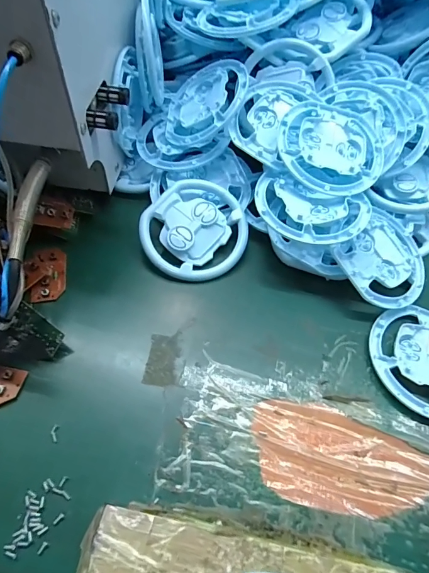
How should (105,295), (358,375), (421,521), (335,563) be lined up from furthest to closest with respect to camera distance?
1. (105,295)
2. (358,375)
3. (421,521)
4. (335,563)

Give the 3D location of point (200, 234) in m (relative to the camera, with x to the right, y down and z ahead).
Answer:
(-0.014, -0.051, 0.373)

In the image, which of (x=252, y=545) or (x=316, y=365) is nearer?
(x=252, y=545)

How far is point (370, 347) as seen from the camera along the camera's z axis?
33.1cm

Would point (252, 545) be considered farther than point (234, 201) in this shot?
No

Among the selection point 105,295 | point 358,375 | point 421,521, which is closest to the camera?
point 421,521

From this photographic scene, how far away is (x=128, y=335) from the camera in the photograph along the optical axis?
32.7cm

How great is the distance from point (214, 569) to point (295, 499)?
7.2 cm

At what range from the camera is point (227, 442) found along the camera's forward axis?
28.1cm

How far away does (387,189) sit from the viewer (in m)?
0.41

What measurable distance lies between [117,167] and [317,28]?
0.861 feet

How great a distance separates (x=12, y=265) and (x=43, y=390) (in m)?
0.10

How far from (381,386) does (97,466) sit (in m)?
0.23

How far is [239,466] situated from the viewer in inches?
10.73

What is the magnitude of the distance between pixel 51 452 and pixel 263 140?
32.7 cm

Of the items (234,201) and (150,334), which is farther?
(234,201)

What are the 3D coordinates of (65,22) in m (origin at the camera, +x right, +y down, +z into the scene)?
(-0.102, -0.179, 0.260)

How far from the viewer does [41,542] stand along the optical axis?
0.788 ft

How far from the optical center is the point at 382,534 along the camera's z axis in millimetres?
256

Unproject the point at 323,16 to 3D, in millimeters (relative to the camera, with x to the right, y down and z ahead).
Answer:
(118, -293, 415)

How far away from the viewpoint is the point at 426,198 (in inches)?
15.73

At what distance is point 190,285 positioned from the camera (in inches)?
14.38

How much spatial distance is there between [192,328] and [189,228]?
0.10m
